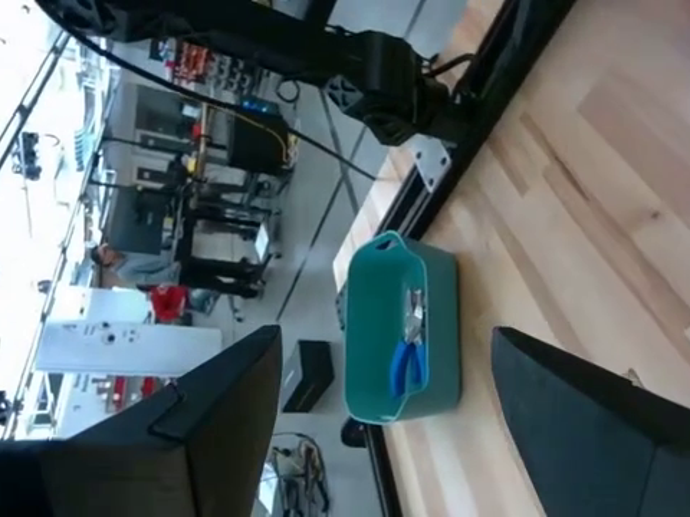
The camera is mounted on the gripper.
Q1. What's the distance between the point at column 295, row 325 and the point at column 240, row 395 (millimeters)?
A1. Approximately 3581 mm.

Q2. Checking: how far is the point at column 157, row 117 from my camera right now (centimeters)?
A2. I'd say 437.2 cm.

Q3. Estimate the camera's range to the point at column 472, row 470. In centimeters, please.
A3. About 45.9 cm from the camera.

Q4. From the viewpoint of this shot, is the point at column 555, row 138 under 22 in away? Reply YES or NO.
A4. YES

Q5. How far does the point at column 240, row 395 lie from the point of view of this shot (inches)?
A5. About 3.0 in.

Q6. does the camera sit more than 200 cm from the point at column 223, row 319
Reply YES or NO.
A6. YES

